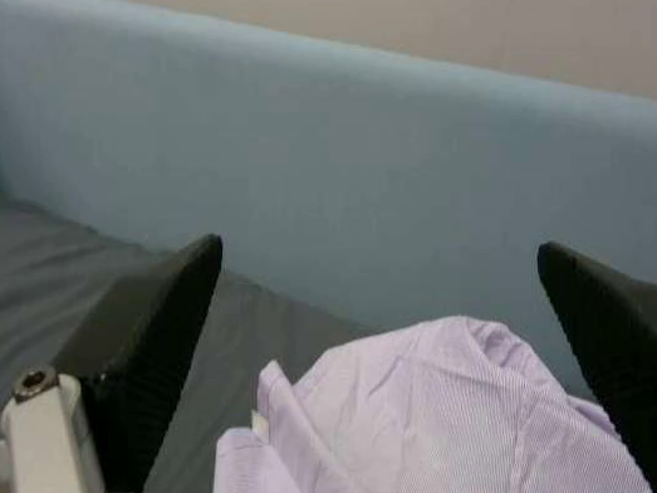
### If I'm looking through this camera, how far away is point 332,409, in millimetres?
Around 507 millimetres.

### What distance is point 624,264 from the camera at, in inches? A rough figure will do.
Around 25 inches.

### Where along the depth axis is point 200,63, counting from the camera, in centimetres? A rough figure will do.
It's 81 centimetres away.

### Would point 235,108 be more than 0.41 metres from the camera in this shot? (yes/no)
yes

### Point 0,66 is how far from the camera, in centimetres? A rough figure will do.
Depth: 96 centimetres.

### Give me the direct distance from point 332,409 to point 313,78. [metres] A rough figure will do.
The distance is about 0.45 metres.

